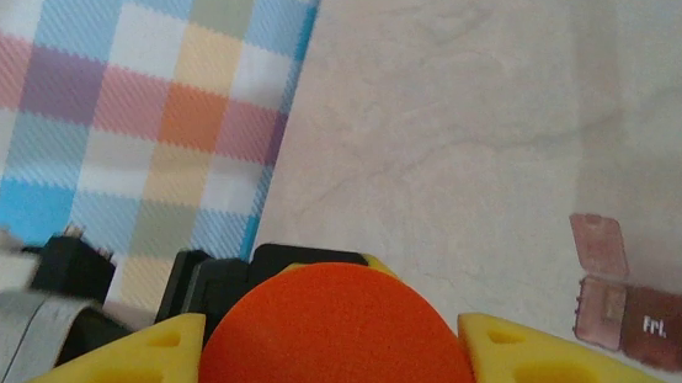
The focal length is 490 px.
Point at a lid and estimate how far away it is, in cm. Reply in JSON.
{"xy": [596, 233], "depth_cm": 27.2}
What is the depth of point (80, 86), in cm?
63.1
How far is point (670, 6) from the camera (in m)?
0.300
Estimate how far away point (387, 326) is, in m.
0.082
